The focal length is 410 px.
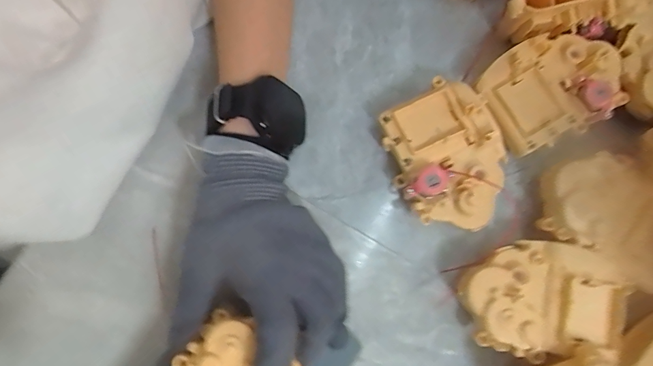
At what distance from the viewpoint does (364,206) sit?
0.299m

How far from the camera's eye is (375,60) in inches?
12.63

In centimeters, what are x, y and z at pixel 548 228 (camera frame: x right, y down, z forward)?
(14.8, 3.0, 27.4)

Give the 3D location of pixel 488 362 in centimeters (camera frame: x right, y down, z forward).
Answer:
(11.0, 12.3, 27.9)

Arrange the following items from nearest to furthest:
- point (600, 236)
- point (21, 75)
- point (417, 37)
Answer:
point (21, 75) < point (600, 236) < point (417, 37)

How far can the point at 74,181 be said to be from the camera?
258mm

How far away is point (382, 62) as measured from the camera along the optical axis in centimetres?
32.0

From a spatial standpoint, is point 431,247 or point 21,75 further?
point 431,247

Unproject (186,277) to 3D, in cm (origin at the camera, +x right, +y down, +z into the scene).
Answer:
(-8.5, 5.7, 24.8)

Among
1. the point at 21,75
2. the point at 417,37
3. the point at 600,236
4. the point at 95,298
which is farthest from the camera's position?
the point at 417,37

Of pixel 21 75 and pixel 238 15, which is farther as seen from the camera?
pixel 238 15

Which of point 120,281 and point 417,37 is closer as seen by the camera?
point 120,281

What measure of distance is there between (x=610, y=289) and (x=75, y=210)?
0.344 metres

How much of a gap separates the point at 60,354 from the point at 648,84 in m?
0.453

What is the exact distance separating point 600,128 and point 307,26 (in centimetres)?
22.7

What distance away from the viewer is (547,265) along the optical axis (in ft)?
0.852

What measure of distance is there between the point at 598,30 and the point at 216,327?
0.340m

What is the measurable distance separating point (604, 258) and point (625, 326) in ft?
0.159

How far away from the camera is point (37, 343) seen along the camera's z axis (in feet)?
0.922

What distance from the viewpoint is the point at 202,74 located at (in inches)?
12.57

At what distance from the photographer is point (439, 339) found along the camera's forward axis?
0.922ft

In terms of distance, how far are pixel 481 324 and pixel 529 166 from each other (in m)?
0.121

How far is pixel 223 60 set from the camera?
0.915 ft
